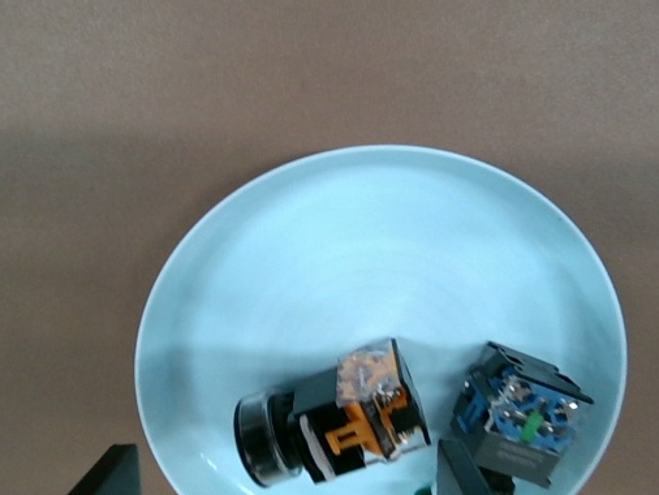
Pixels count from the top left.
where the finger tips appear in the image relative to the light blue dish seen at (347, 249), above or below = Below
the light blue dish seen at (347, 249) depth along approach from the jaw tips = 3.6cm
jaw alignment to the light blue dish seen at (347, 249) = Right 1.9cm / up 6.4cm
